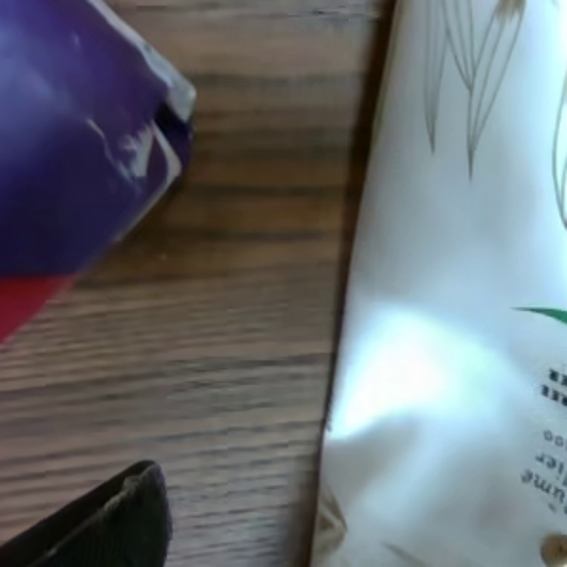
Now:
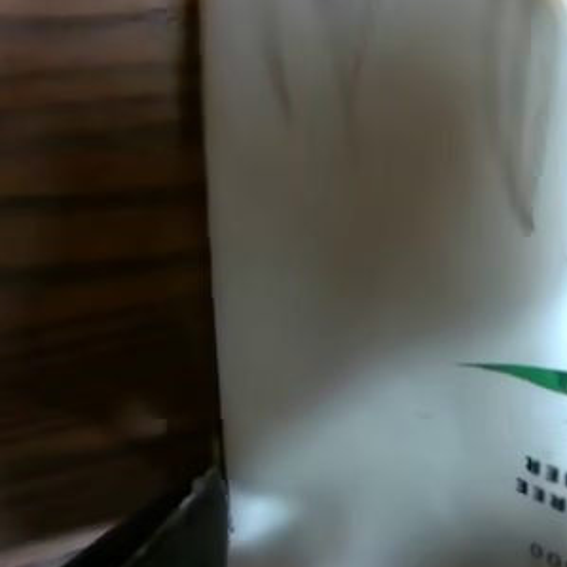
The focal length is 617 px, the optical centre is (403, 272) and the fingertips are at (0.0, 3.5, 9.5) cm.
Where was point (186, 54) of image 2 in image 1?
[371, 65]
